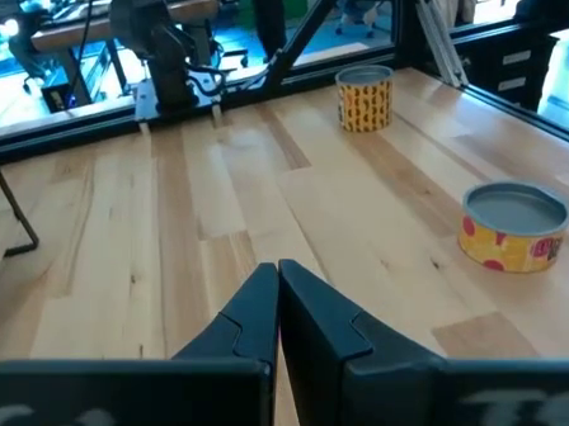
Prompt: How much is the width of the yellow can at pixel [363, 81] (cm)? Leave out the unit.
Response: 5.6

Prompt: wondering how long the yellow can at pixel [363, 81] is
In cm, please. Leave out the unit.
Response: 7.9

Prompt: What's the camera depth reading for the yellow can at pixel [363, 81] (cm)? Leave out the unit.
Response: 45.8

